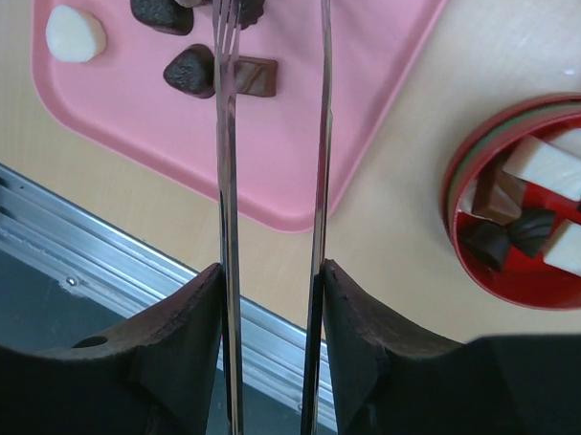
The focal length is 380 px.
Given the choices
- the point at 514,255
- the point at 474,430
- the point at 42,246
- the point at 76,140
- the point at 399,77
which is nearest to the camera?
the point at 474,430

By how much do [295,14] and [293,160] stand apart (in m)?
0.082

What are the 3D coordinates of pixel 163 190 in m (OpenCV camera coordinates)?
(-0.094, -0.020, 0.278)

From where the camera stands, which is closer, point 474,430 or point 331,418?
point 474,430

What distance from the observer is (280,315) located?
303 mm

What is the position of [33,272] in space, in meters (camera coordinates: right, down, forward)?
(-0.243, 0.052, 0.352)

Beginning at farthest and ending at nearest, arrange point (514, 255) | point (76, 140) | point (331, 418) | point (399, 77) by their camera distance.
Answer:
point (76, 140), point (514, 255), point (399, 77), point (331, 418)

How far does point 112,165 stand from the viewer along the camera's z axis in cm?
27.9

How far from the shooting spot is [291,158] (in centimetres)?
24.1

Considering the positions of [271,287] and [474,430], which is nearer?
[474,430]

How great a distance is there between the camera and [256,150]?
244 millimetres

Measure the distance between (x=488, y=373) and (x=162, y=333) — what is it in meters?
0.065

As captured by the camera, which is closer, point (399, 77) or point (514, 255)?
point (399, 77)

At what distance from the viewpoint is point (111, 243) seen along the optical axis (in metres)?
0.313

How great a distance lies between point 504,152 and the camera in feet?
0.636

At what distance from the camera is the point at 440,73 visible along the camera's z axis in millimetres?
203

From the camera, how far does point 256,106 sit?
0.761ft

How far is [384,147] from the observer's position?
0.227 m

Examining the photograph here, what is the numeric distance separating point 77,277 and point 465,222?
32.5 centimetres

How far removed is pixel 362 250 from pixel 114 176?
0.191 m

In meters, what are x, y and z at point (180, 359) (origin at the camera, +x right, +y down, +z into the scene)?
(-0.022, 0.028, 0.074)

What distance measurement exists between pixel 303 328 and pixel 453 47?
0.725 feet

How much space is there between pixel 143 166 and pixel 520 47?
242 millimetres
